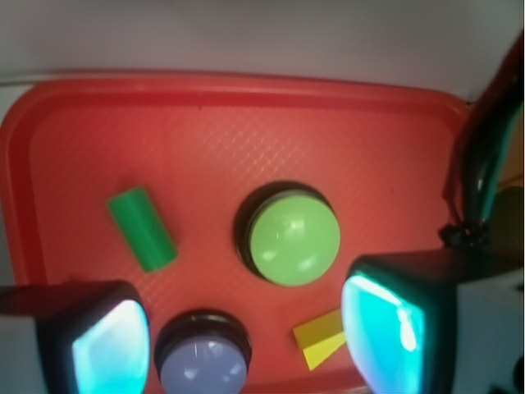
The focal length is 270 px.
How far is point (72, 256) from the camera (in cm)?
20.3
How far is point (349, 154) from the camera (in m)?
0.230
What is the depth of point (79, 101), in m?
0.185
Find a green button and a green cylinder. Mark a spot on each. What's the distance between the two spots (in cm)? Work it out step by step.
Green button: pixel (296, 233), depth ≈ 19.6 cm
Green cylinder: pixel (134, 213), depth ≈ 18.4 cm
Difference in the image plane ≈ 11.4 cm
Depth difference = 19.6 − 18.4 = 1.2 cm
Straight-line distance = √(difference in the image plane² + depth difference²) = √(11.4² + 1.2²) = 11.5 cm
